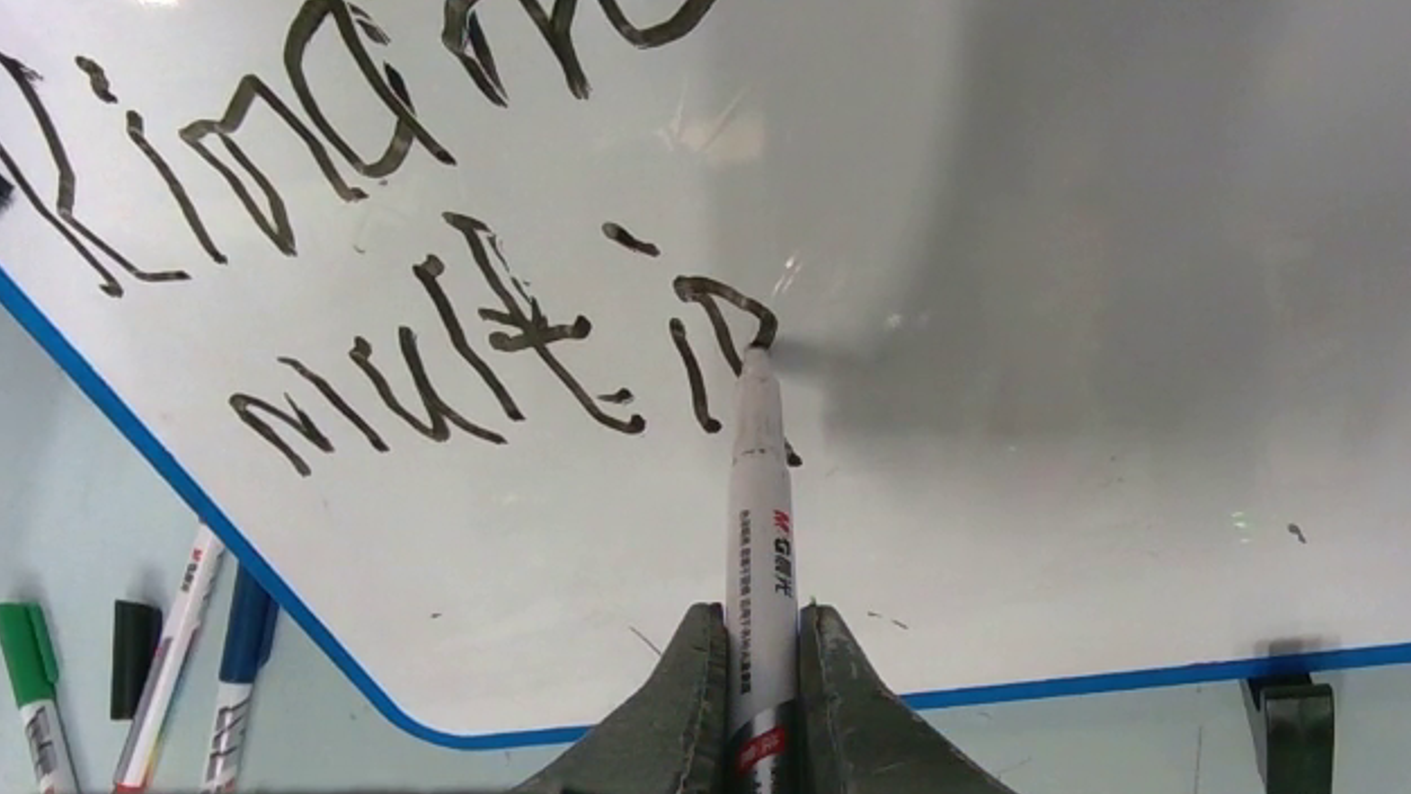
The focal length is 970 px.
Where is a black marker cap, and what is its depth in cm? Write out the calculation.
Pixel: (138, 619)
Edges: (129, 719), (139, 602)
Apparent size = √((139 - 129)² + (719 - 602)²) = 117 px
True size ≈ 4.0 cm
Distance = focal length × true size / apparent size = 970 × 4.0 / 117 = 33.2 cm
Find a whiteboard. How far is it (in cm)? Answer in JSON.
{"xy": [1220, 258], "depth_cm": 14.8}
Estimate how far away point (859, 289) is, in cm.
15.9
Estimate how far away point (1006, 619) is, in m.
0.207
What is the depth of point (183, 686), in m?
0.329
